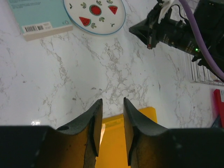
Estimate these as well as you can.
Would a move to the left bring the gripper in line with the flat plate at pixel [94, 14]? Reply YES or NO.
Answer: YES
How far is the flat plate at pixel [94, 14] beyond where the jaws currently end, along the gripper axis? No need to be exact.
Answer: Around 38 cm to go.
